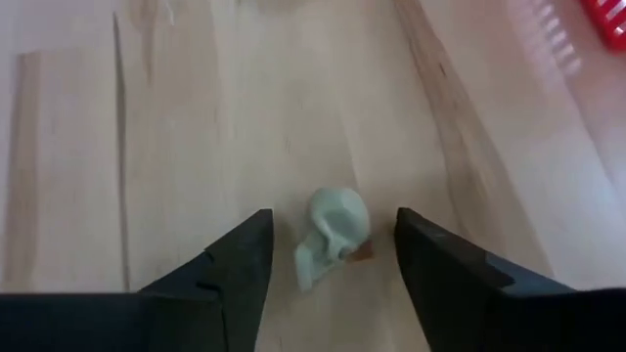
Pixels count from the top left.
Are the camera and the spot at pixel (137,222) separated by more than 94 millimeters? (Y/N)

Y

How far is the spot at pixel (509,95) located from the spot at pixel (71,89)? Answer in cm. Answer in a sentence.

A string stretched from the spot at pixel (509,95) to the spot at pixel (71,89) would measure 18.0 centimeters.

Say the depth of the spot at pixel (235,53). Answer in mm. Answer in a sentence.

The spot at pixel (235,53) is at a depth of 135 millimeters.

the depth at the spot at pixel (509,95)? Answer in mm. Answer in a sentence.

From the lens, the spot at pixel (509,95) is about 126 millimeters away.

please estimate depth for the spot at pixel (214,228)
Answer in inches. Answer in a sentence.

Relative to the camera, the spot at pixel (214,228) sits at a depth of 4.6 inches.

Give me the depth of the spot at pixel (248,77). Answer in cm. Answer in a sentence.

The spot at pixel (248,77) appears at a camera distance of 13.2 centimeters.

